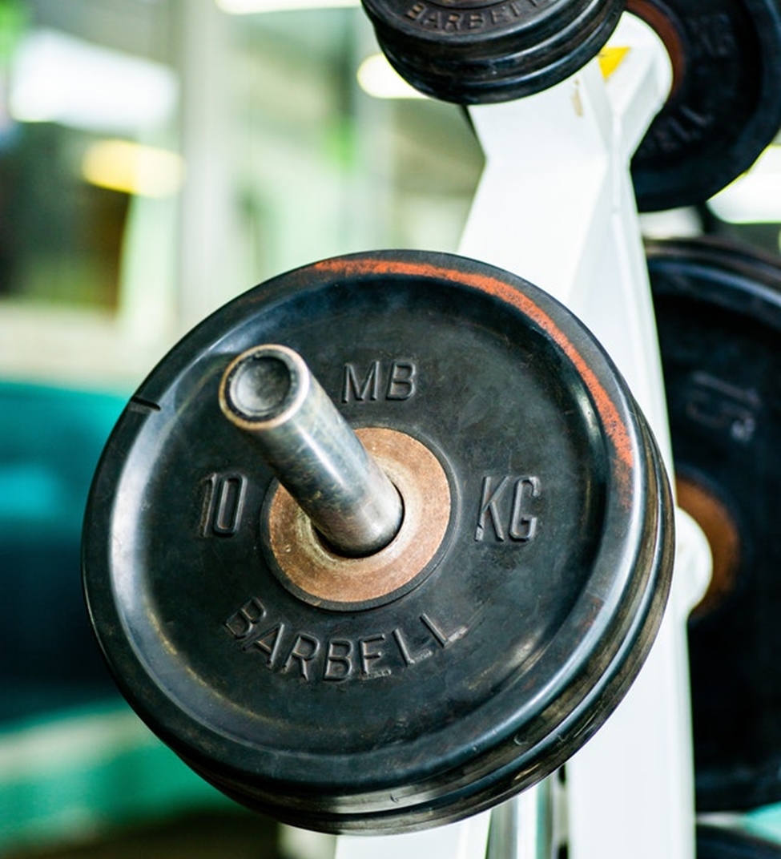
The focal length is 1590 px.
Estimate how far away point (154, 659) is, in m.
0.77
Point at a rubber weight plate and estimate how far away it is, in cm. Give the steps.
Location: (427, 639)
Edge pixels: (152, 724), (620, 381)
Size in pixels = sqrt((620 - 152)**2 + (724 - 381)**2) = 580 px
Real size ~ 27.8 cm
Distance from the camera = focal length * real size / size in pixels = 1590 * 27.8 / 580 = 76.2 cm
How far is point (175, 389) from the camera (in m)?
0.82
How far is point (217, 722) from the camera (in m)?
0.74
